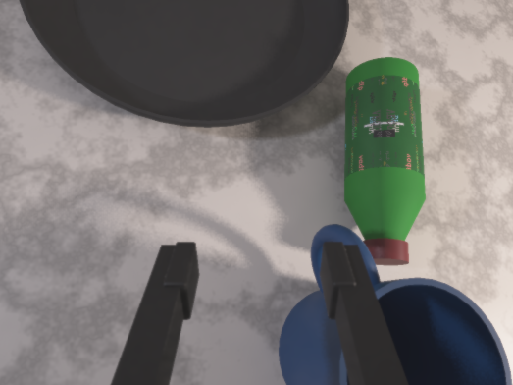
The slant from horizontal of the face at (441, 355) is 90 deg.
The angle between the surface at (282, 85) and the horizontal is 22 deg.
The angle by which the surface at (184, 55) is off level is 0 deg.
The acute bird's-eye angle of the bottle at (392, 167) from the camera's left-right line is 85 deg.
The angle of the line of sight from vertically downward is 20 deg.
